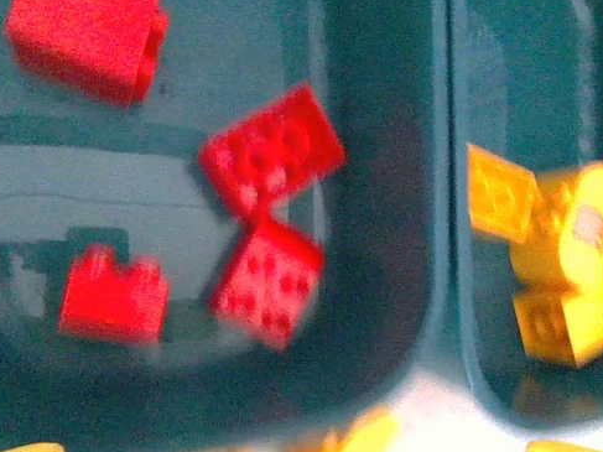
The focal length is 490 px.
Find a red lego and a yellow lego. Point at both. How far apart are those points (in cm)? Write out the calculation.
Red lego: pixel (92, 39), depth ≈ 15.0 cm
Yellow lego: pixel (578, 218), depth ≈ 23.7 cm
Offset across the image ≈ 20.8 cm
Depth offset = 23.7 − 15.0 = 8.7 cm
Total distance = √(offset across the image² + depth offset²) = √(20.8² + 8.7²) = 22.5 cm
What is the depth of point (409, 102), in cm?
17.4
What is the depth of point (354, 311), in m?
0.203
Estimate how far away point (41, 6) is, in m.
0.144
